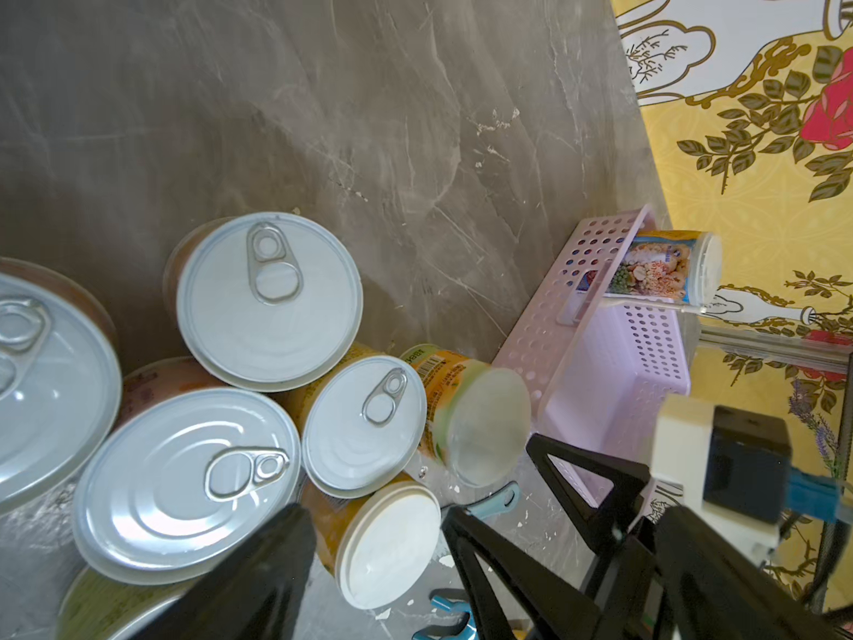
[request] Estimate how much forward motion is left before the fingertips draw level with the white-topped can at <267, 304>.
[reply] About 83 millimeters
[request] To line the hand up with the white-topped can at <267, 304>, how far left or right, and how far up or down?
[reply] Left: 93 millimeters and up: 21 millimeters
